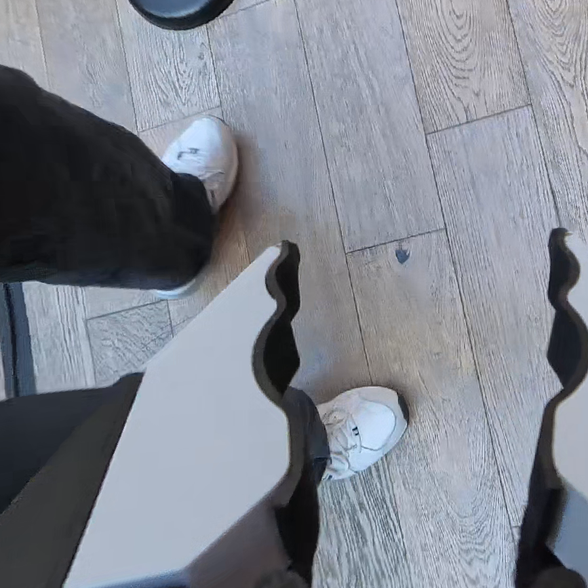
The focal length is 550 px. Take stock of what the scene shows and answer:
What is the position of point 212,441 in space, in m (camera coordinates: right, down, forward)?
(-0.010, 0.021, 0.083)

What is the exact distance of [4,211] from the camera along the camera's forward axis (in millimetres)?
529

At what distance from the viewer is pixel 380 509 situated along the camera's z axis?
83.6 cm

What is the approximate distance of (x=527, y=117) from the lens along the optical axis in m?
0.75

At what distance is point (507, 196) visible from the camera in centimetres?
76.1

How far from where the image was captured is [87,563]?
71mm

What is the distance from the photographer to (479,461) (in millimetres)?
770

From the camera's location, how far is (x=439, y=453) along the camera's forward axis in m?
0.80

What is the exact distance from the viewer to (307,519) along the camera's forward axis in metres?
0.08

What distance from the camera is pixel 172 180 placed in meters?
0.83

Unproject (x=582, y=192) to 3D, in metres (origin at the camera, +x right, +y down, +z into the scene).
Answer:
(0.420, -0.147, 0.711)
